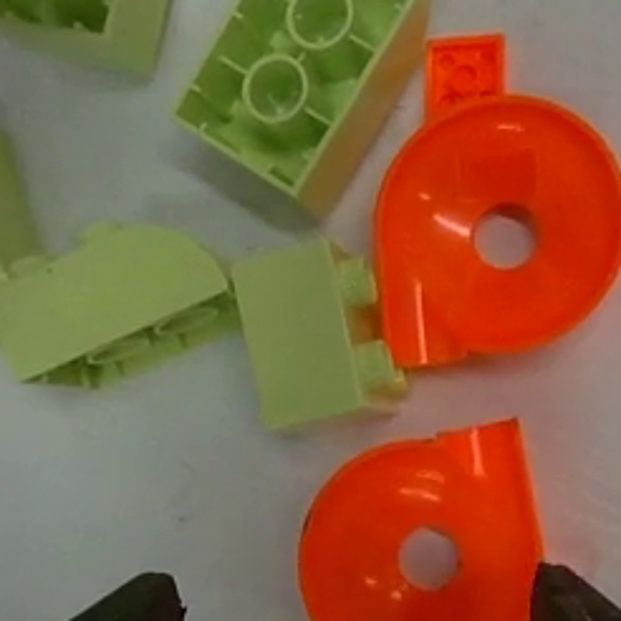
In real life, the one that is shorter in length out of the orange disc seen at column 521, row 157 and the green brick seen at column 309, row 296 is the green brick.
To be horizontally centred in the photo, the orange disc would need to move left.
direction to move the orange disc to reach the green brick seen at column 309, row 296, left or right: left
